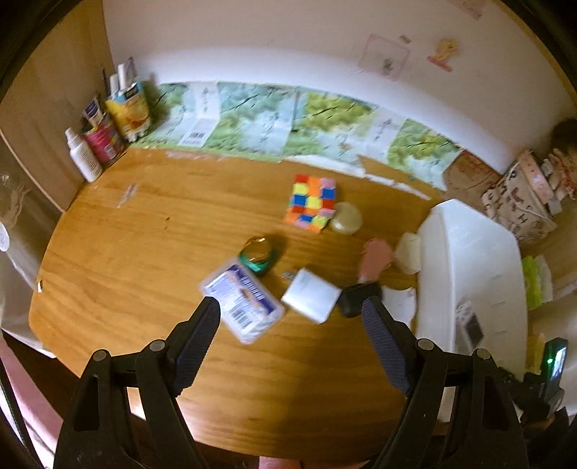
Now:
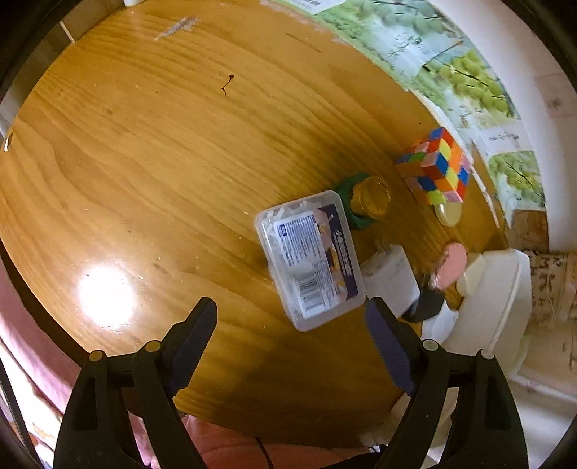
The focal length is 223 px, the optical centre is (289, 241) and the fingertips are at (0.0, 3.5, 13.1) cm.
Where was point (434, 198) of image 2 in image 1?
[318, 223]
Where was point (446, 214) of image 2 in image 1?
[345, 225]
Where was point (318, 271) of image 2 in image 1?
[240, 303]
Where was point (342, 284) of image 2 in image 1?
[260, 306]
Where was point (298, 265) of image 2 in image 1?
[227, 304]
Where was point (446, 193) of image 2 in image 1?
[319, 214]
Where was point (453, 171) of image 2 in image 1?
[314, 197]
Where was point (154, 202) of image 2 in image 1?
[151, 302]
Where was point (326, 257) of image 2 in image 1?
[242, 294]
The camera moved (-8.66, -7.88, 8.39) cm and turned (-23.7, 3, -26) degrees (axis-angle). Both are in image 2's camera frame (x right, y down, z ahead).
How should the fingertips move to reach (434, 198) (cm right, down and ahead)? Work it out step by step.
Match in image 1: (318, 223)
Lens distortion: too large to triangulate
Depth by eye ≈ 18.6 cm
Right of the camera ≈ 14.6 cm
Down from the camera ≈ -4.3 cm
Offset = (right, down, depth) - fingertips = (14.6, -4.3, 18.6) - (0.0, 3.5, 13.1) = (14.6, -7.8, 5.5) cm
Is that point where the fingertips would close? no
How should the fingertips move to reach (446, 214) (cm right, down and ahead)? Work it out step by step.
Match in image 1: (345, 225)
Lens distortion: too large to triangulate
Depth by eye ≈ 20.7 cm
Right of the camera ≈ 18.0 cm
Down from the camera ≈ -3.1 cm
Offset = (right, down, depth) - fingertips = (18.0, -3.1, 20.7) - (0.0, 3.5, 13.1) = (18.0, -6.6, 7.6) cm
Is that point where the fingertips would close? no
